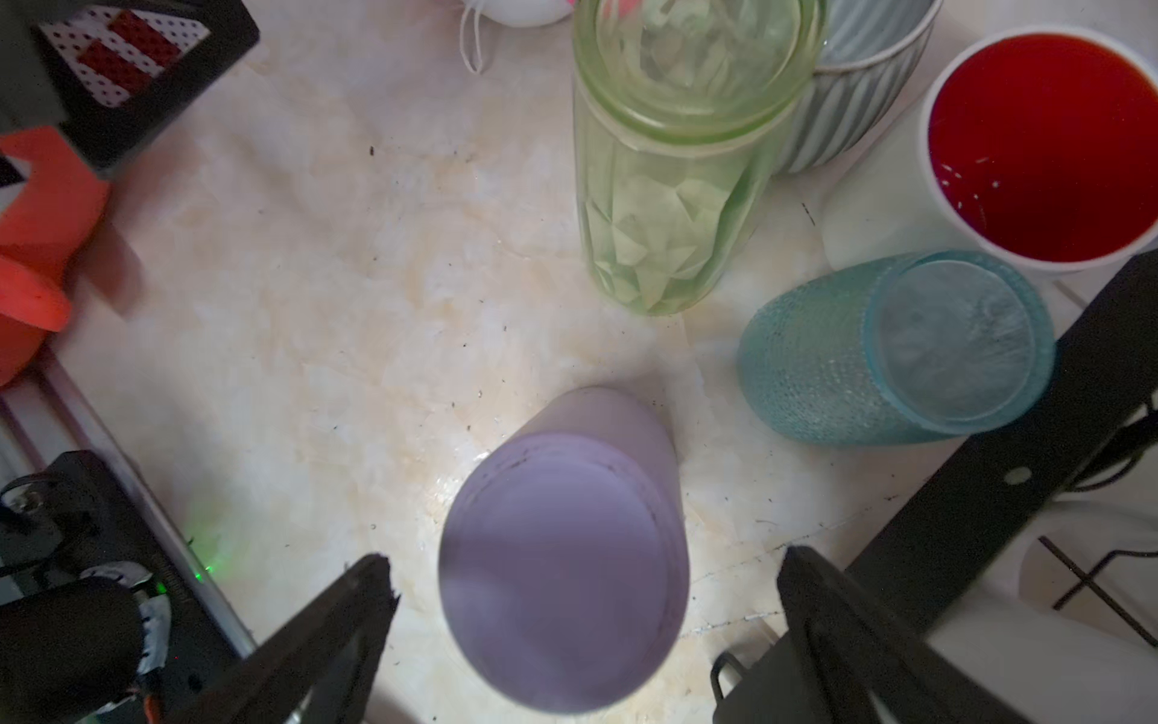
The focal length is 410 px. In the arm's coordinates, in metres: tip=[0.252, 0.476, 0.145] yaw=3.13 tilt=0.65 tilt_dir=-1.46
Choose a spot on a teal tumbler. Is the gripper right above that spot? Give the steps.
Teal tumbler: pixel (906, 350)
Spot straight below the gripper: (585, 587)
Error right in the picture ≈ 0.096 m
Error up in the picture ≈ 0.057 m
Picture right, in the arm's axes = (cos(yaw), sin(yaw)) = (cos(3.13), sin(3.13)) = (-1.000, 0.012)
Picture up, in the arm's axes = (-sin(yaw), cos(yaw)) = (-0.012, -1.000)
Move = error right × picture right + error up × picture up = 0.096 × (-1.000, 0.012) + 0.057 × (-0.012, -1.000) = (-0.097, -0.056) m
Target = tip + move = (0.252, 0.476) + (-0.097, -0.056) = (0.155, 0.420) m
Length of the move = √((-0.097)² + (-0.056)²) = 0.112 m
Lined up (within 0.02 m)? 0.112 ≥ 0.02, so no
